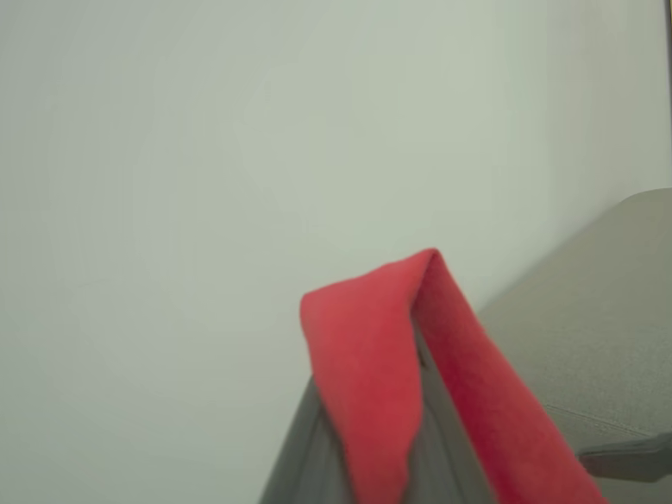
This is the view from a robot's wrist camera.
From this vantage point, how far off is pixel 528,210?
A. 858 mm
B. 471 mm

A.

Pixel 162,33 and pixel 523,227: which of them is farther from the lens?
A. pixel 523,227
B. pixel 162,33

A.

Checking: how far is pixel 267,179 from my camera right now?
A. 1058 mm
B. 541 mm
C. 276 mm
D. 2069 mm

B.

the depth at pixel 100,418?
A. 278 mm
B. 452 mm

B.

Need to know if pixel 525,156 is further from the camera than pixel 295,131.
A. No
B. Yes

B.

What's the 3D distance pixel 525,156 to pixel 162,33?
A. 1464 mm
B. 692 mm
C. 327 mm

B.

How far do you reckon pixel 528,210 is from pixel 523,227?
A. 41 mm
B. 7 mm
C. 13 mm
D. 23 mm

A.

